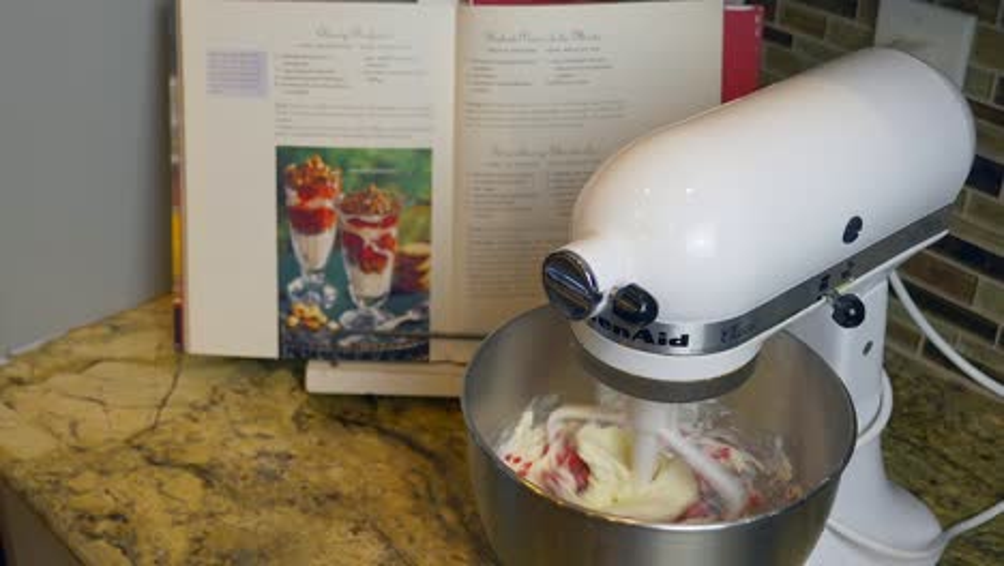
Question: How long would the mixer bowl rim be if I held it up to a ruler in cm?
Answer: Roughly 22.1 cm at its longest.

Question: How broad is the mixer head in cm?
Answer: Looks like 15.0 cm.

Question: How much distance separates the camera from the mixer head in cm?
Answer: Roughly 118.0 cm from the viewpoint.

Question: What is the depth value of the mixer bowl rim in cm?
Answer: That's 118.8 cm.

